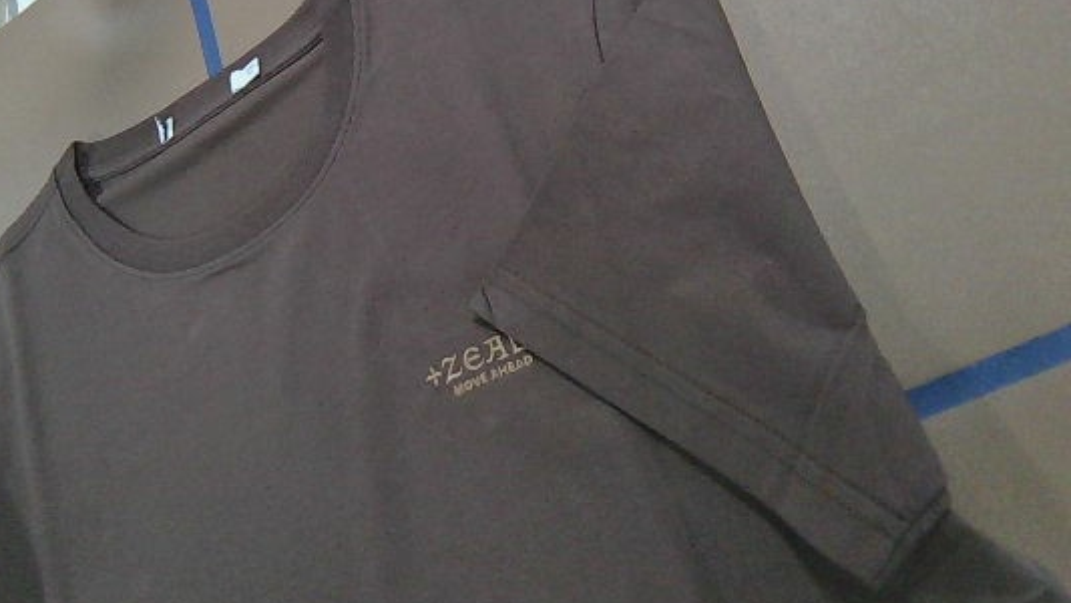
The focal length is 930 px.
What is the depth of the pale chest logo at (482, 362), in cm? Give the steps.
Actual size ≈ 4.0 cm
Opposite edges: (434, 385), (522, 345)
Size in pixels = √((522 - 434)² + (385 - 345)²) = 97 px
Depth = focal length × actual size / size in pixels = 930 × 4.0 / 97 = 38.4 cm
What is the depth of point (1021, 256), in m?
0.297
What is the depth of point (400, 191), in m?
0.412
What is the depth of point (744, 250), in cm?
33.3
